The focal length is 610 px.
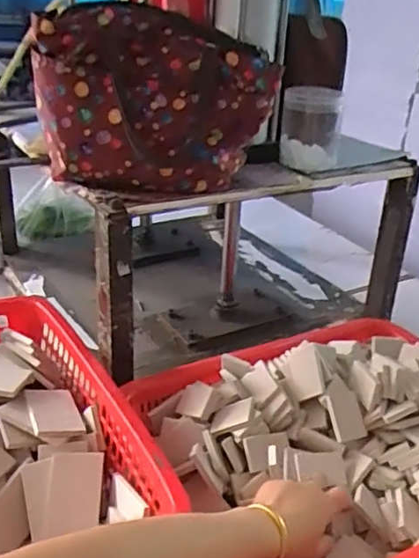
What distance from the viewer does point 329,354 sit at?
785 mm

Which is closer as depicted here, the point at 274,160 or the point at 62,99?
the point at 62,99

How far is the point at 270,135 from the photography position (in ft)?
2.860

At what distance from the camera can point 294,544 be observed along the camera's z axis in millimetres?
565

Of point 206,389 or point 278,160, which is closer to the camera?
point 206,389

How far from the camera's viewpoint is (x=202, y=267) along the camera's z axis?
118.9 centimetres

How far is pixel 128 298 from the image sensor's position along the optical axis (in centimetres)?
73.8

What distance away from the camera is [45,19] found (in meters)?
0.670

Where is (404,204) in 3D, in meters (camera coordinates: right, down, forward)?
(0.303, -0.116, 0.929)

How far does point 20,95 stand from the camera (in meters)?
1.751

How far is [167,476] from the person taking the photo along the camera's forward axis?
580mm

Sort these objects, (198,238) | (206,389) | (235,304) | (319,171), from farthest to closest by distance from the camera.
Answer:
1. (198,238)
2. (235,304)
3. (319,171)
4. (206,389)

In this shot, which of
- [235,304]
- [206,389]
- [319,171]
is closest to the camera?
[206,389]

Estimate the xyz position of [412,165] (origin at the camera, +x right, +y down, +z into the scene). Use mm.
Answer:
(307, -171, 904)

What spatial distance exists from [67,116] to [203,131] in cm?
15.5

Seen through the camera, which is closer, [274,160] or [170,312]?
[274,160]

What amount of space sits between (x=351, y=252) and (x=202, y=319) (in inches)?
22.20

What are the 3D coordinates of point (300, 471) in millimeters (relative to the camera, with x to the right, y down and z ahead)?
(106, 224, 699)

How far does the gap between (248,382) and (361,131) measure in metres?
0.835

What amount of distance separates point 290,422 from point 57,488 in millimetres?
273

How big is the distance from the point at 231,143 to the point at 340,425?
0.360 metres

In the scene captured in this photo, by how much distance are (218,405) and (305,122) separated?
0.420 metres

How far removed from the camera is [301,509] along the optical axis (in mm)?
561
